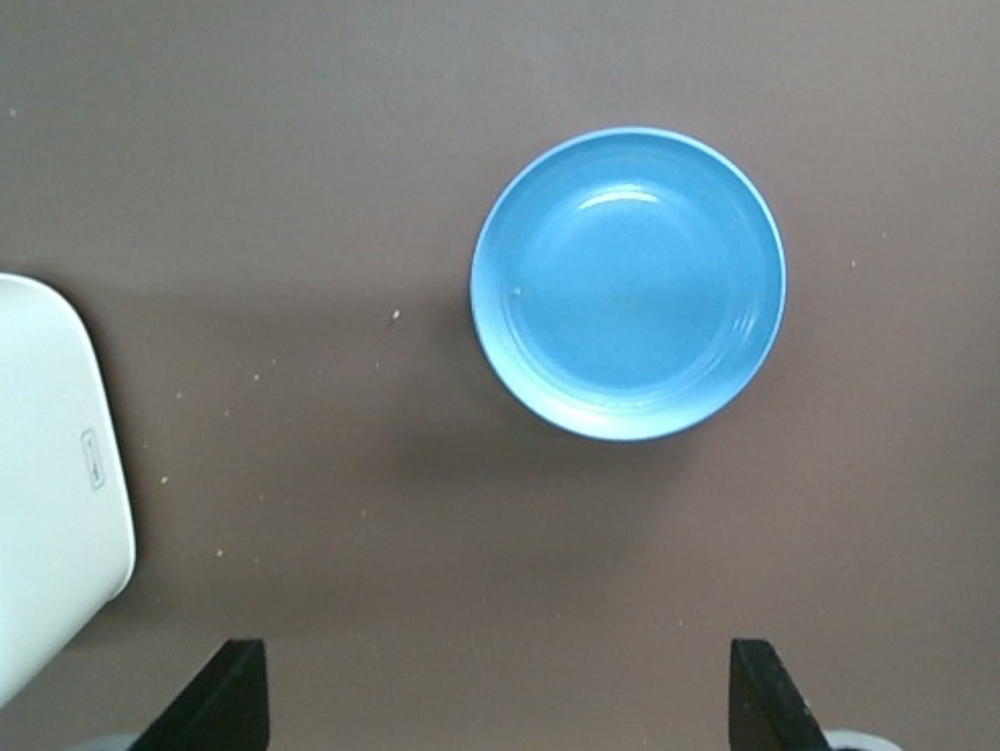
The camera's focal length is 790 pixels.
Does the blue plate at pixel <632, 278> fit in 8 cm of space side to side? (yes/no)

No

